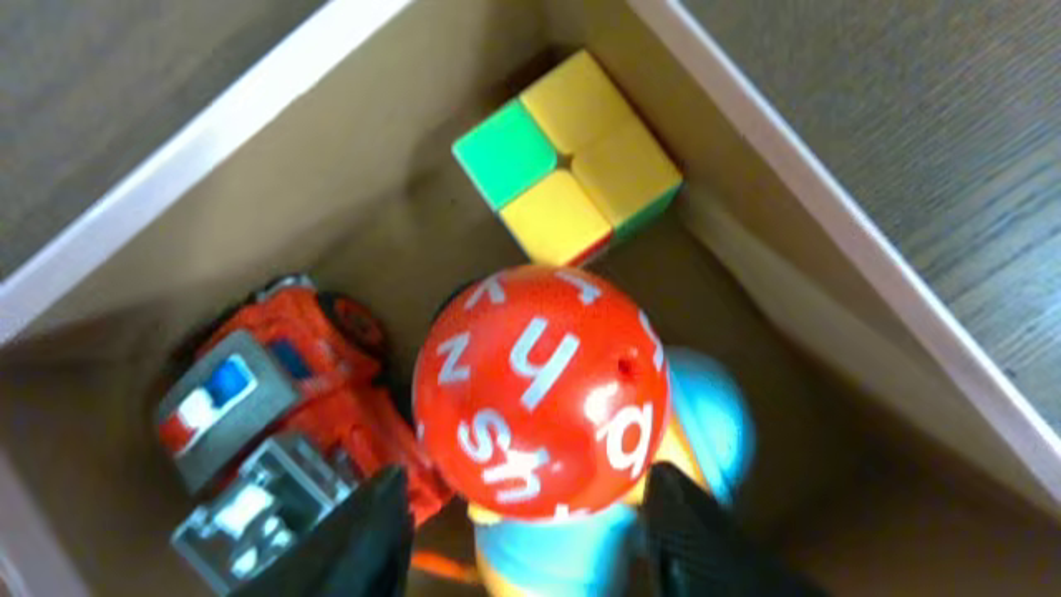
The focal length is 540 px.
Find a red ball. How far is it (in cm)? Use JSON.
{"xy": [542, 388], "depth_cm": 11.0}
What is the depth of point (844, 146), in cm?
19.8
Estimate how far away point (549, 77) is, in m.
0.161
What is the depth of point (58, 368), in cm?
15.2
